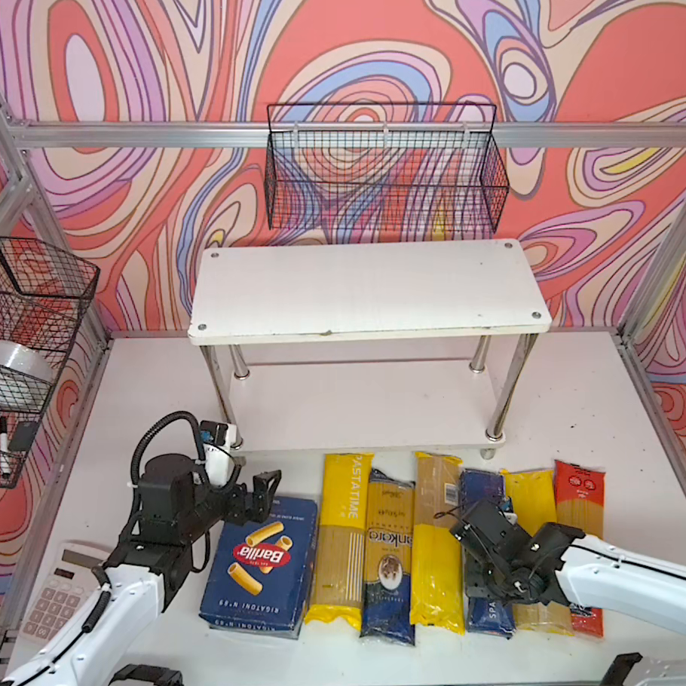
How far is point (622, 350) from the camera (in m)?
1.25
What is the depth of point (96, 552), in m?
0.87
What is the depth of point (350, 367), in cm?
108.4
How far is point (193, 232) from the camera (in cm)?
108.9
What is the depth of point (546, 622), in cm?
81.6
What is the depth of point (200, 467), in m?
0.80
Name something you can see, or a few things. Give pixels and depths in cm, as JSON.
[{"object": "yellow Pastatime spaghetti bag", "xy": [341, 548], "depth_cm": 89.2}]
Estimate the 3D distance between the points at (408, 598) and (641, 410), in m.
0.64
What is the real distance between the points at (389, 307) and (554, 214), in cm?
49.1
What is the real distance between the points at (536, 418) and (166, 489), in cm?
75.4
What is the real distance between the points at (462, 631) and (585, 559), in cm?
32.4
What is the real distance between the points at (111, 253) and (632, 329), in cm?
114.4
